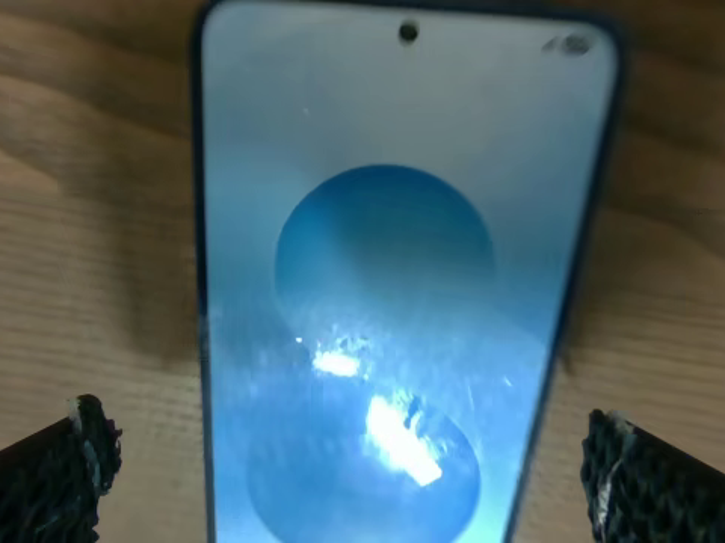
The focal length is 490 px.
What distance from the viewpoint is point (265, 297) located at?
0.356 ft

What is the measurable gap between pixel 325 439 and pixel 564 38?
0.330 feet

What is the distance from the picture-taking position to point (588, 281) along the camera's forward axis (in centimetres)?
10.6

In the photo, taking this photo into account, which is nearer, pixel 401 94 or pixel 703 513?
pixel 703 513

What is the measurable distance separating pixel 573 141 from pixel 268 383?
8.4 cm

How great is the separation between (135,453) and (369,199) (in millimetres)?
89

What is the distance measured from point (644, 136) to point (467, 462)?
8.3cm

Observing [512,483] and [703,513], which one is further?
[512,483]

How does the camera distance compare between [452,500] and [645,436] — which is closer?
[645,436]

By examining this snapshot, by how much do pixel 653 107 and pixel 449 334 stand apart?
0.060 meters

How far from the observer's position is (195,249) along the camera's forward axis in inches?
4.15

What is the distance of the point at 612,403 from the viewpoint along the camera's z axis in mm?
116

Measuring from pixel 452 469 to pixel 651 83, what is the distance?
0.313 ft

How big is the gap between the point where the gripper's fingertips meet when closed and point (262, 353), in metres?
0.030

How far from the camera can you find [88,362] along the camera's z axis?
4.54 inches

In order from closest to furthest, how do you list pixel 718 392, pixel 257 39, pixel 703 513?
pixel 703 513
pixel 257 39
pixel 718 392

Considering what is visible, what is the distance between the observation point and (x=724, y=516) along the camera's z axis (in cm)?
6.4

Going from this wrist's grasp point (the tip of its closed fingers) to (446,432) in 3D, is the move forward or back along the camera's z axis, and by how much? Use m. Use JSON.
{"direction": "forward", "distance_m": 0.024}

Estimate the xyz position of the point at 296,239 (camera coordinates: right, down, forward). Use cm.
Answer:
(-1.4, -0.7, 10.4)

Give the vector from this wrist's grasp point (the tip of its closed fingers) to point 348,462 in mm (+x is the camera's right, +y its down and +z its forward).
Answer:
(0, 14, 27)

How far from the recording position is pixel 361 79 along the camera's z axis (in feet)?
0.307

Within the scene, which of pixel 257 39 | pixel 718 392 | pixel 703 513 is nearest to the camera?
pixel 703 513

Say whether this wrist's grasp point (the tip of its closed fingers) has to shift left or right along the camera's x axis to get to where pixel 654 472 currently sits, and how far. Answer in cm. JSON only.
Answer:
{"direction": "right", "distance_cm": 4.9}

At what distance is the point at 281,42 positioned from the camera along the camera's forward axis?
92 millimetres

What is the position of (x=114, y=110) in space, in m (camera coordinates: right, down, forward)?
(-0.050, -0.032, 0.096)

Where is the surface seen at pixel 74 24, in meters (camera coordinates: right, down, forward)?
(-0.055, -0.047, 0.091)

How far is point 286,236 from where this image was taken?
104mm
